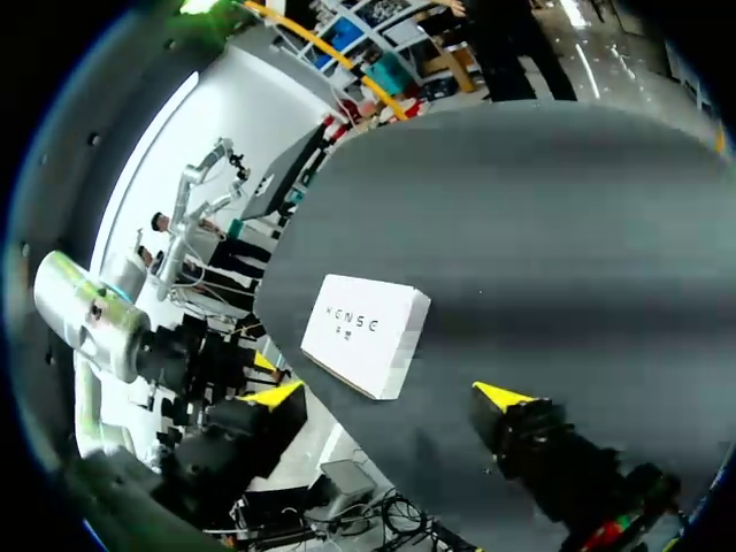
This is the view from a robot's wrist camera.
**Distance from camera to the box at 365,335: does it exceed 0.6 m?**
No

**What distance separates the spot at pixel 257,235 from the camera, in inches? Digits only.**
99.7

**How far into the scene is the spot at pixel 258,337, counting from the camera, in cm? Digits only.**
172.8

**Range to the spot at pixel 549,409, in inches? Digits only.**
2.5

